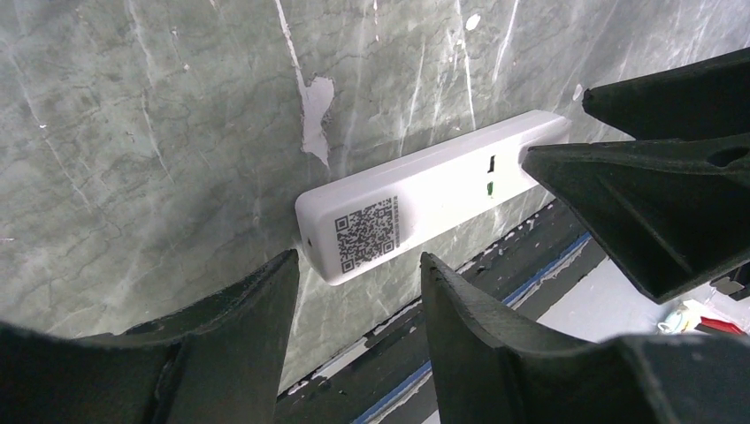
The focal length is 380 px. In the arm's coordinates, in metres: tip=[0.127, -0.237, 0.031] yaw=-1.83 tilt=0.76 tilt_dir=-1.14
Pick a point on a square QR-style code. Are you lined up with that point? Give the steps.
Square QR-style code: at (368, 236)
Going straight down, the gripper lands at: (357, 258)
Gap right in the picture ≈ 0.005 m
Gap up in the picture ≈ 0.008 m
Picture right, in the arm's axes = (cos(yaw), sin(yaw)) = (cos(-1.83), sin(-1.83)) = (-0.256, -0.967)
Picture up, in the arm's axes = (-sin(yaw), cos(yaw)) = (0.967, -0.256)
Move = gap right · picture right + gap up · picture up = 0.005 · (-0.256, -0.967) + 0.008 · (0.967, -0.256) = (0.006, -0.007) m
Target = tip + move = (0.127, -0.237) + (0.006, -0.007) = (0.133, -0.244) m
Distance to move = √(0.006² + (-0.007)²) = 0.009 m
Lined up (within 0.02 m)? 0.009 < 0.02, so yes
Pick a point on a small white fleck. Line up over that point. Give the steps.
Small white fleck: at (472, 21)
Going straight down, the gripper lands at: (357, 258)
Gap right in the picture ≈ 0.072 m
Gap up in the picture ≈ 0.085 m
Picture right, in the arm's axes = (cos(yaw), sin(yaw)) = (cos(-1.83), sin(-1.83)) = (-0.256, -0.967)
Picture up, in the arm's axes = (-sin(yaw), cos(yaw)) = (0.967, -0.256)
Move = gap right · picture right + gap up · picture up = 0.072 · (-0.256, -0.967) + 0.085 · (0.967, -0.256) = (0.064, -0.091) m
Target = tip + move = (0.127, -0.237) + (0.064, -0.091) = (0.191, -0.328) m
Distance to move = √(0.064² + (-0.091)²) = 0.111 m
Lined up to begin with (within 0.02 m)? 0.111 ≥ 0.02, so no
